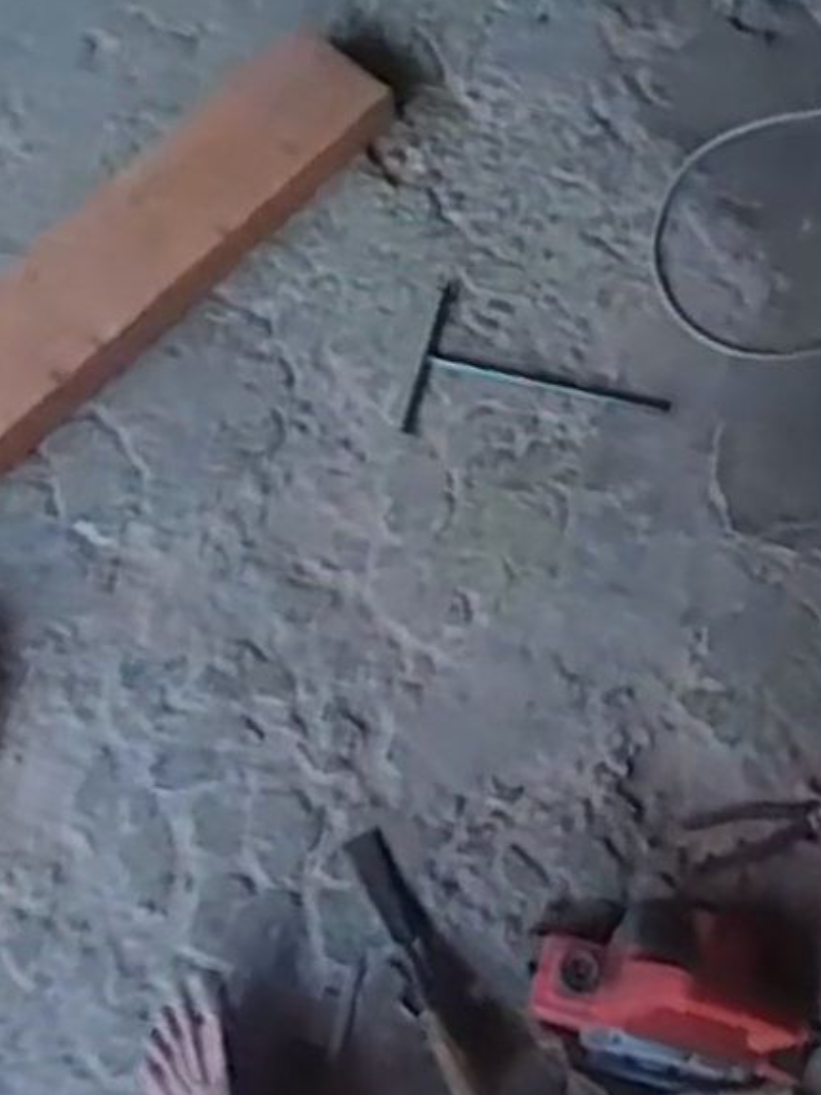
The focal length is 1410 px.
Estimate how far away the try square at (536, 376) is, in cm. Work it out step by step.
Opposite edges: (400, 425), (672, 403)
True size ~ 31.5 cm
Size in the image = sqrt((672 - 400)**2 + (425 - 403)**2) = 273 px
Distance from the camera = focal length * true size / size in the image = 1410 * 31.5 / 273 = 162.7 cm
